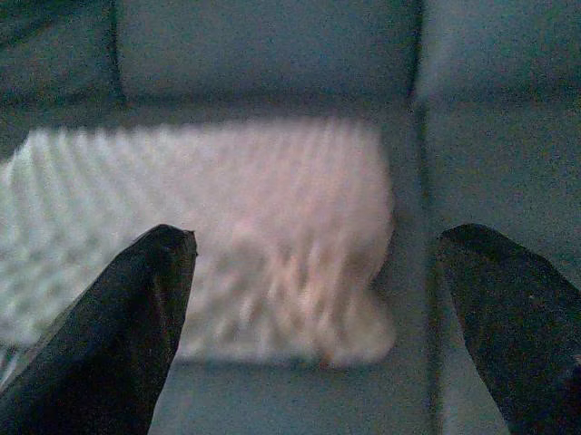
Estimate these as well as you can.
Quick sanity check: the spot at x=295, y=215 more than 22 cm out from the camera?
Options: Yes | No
Yes
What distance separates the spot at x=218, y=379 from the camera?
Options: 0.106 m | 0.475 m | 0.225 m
0.225 m
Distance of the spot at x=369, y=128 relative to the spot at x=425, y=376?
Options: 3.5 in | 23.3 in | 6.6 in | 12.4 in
12.4 in
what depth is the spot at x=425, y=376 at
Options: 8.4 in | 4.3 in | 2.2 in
8.4 in
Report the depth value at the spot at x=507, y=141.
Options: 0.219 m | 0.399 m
0.399 m
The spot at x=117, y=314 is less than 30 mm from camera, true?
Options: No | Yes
No
